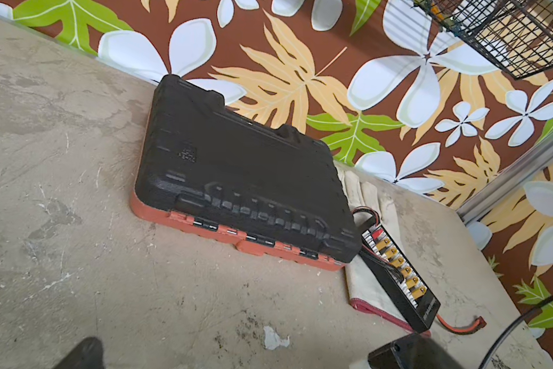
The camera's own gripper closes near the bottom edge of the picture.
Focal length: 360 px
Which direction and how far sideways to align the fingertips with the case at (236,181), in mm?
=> 18 millimetres left, approximately.
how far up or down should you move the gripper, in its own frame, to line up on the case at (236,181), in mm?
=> It's 103 millimetres down.
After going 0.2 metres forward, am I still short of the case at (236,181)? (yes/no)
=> yes
